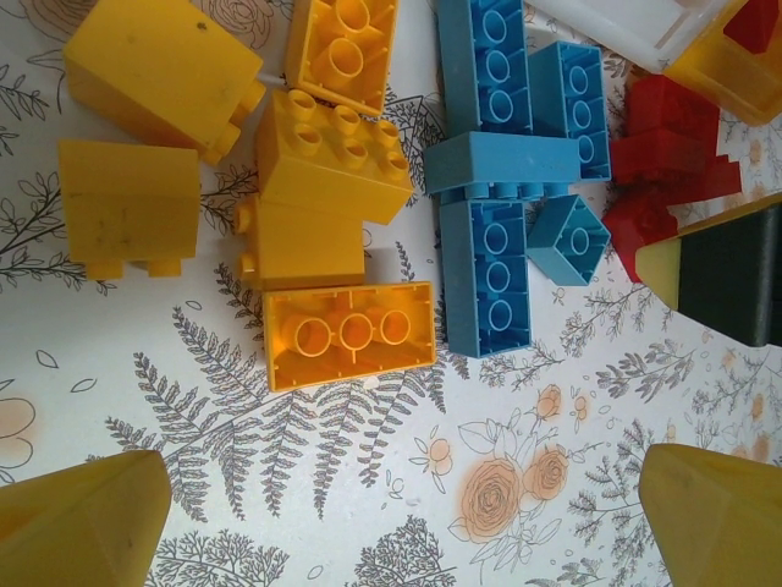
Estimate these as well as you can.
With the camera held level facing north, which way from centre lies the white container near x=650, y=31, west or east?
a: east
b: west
a

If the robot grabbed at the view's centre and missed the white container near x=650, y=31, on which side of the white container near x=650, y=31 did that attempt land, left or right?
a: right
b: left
b

